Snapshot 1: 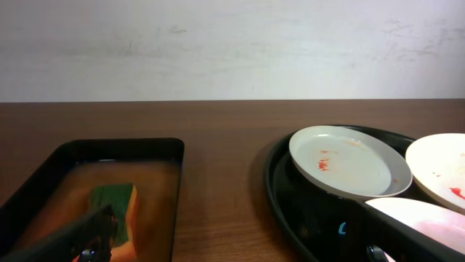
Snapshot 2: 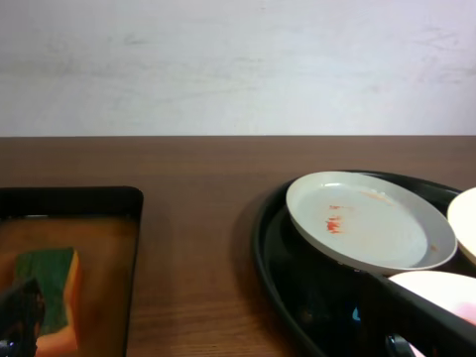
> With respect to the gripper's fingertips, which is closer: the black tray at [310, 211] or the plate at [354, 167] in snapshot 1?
black tray
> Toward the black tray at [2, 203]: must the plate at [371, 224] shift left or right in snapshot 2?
left
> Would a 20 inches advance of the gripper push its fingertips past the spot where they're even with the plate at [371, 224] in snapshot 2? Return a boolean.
true
